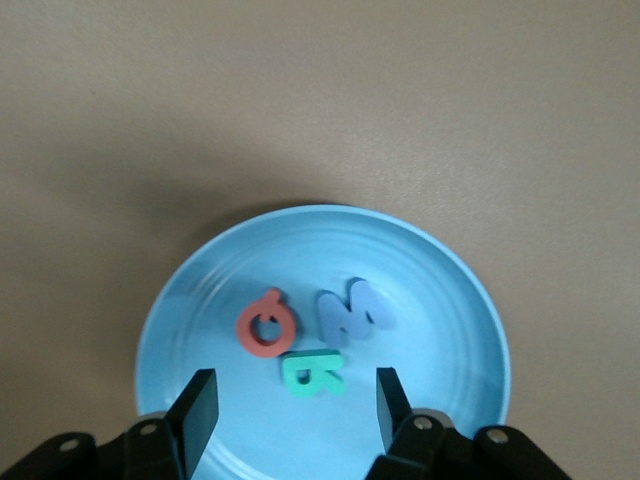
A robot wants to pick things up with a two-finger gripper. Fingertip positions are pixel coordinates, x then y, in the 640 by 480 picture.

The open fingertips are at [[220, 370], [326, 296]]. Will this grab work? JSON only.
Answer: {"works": true}

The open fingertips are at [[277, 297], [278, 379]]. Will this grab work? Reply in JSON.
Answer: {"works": false, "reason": "slips"}

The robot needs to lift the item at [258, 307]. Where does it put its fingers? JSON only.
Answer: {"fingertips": [[225, 313], [347, 396]]}

